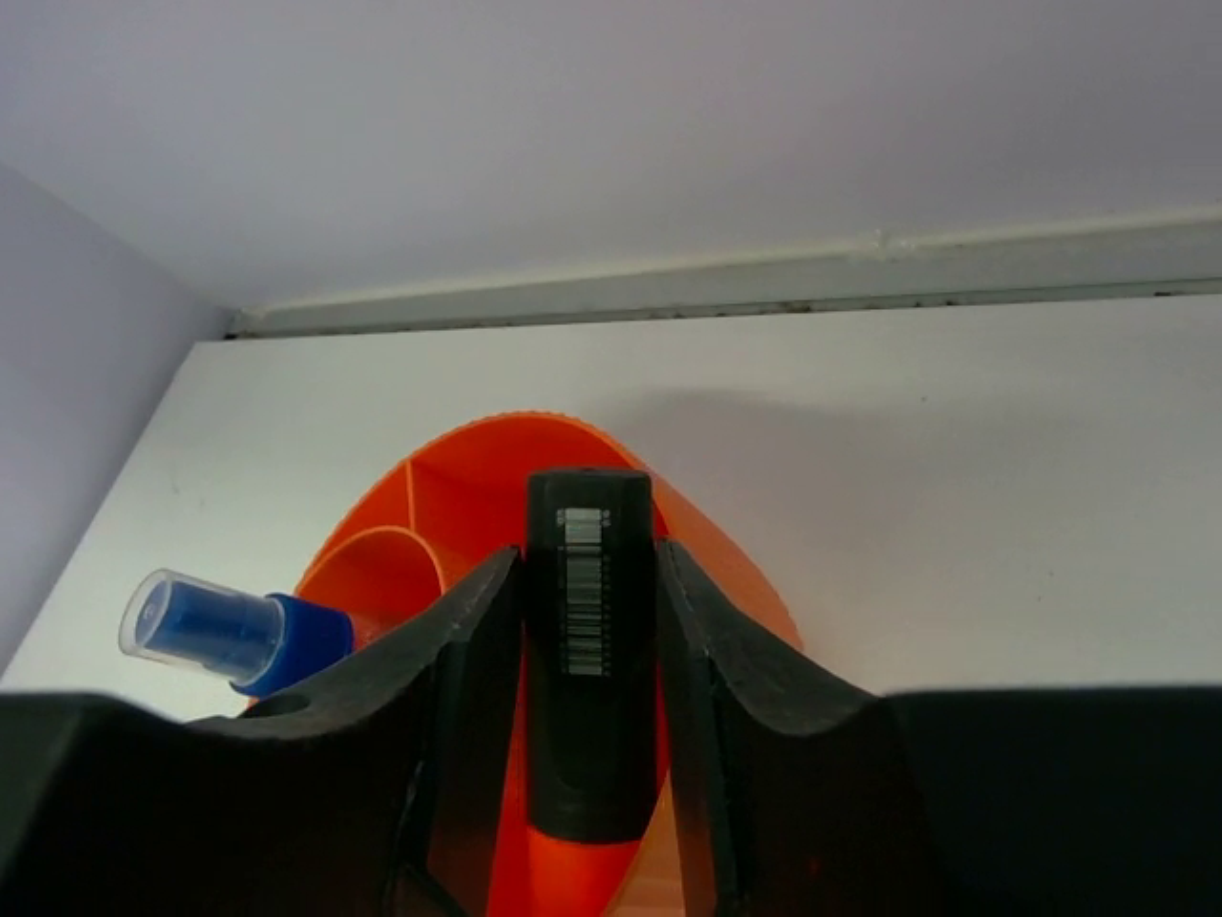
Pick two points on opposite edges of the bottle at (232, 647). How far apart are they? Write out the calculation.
Real size: about 1.7 cm
Edges: (224, 677), (249, 595)
Size in the image = sqrt((249 - 224)^2 + (677 - 595)^2) = 86 px
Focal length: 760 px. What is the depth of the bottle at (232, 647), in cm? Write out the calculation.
Depth = focal length * real size / size in the image = 760 * 1.7 / 86 = 15.0 cm
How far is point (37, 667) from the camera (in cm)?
56.8
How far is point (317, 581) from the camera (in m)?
0.190
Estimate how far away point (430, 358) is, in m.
0.451
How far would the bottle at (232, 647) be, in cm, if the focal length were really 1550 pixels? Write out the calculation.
Depth = focal length * real size / size in the image = 1550 * 1.7 / 86 = 30.6 cm
